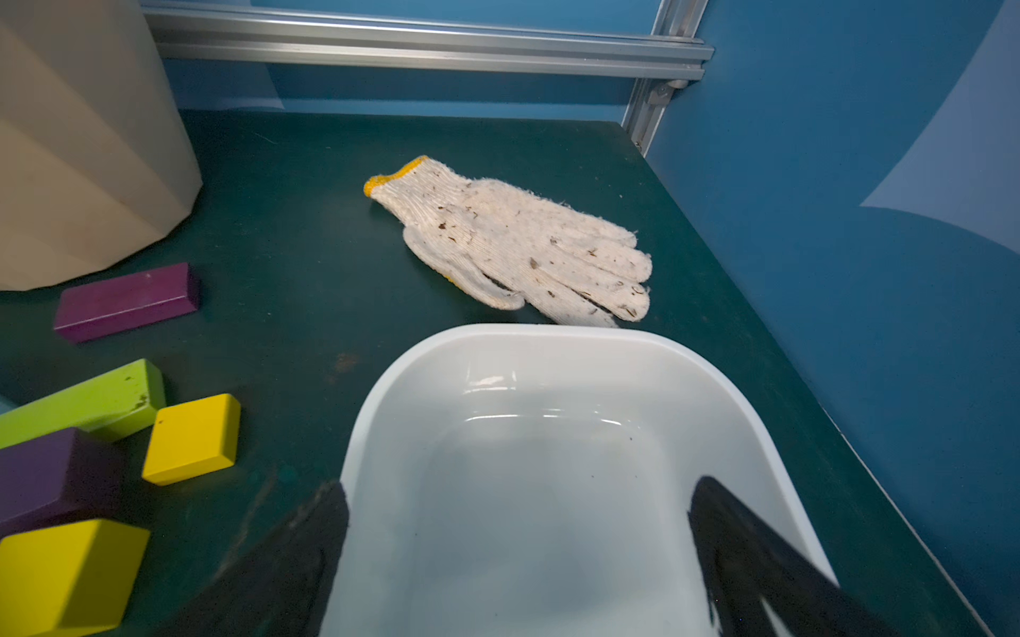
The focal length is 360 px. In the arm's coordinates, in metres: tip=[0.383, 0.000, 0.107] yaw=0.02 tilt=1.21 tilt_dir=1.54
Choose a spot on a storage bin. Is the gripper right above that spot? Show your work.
Storage bin: pixel (551, 331)
Where the gripper would land: (489, 563)
Gap right in the image ≈ 0.022 m
Gap up in the image ≈ 0.078 m
Image right, in the arm's axes = (cos(yaw), sin(yaw)) = (cos(0.02), sin(0.02)) = (1.000, 0.020)
Image up, in the arm's axes = (-sin(yaw), cos(yaw)) = (-0.020, 1.000)
Move = gap right * image right + gap up * image up = 0.022 * (1.000, 0.020) + 0.078 * (-0.020, 1.000) = (0.020, 0.078) m
New position = tip + move = (0.383, 0.000) + (0.020, 0.078) = (0.403, 0.078) m
Distance to move = sqrt(0.020^2 + 0.078^2) = 0.081 m
Lined up (within 0.02 m)? 0.081 >= 0.02, so no
